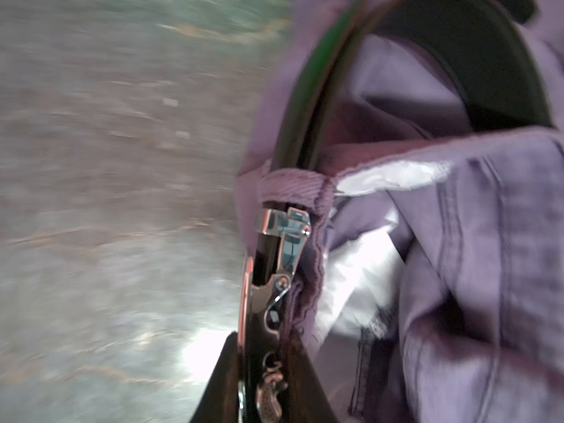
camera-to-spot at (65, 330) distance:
17.7cm
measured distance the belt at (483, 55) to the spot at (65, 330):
32.5cm
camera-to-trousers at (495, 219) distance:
13.7cm
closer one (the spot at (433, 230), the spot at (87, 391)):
the spot at (433, 230)
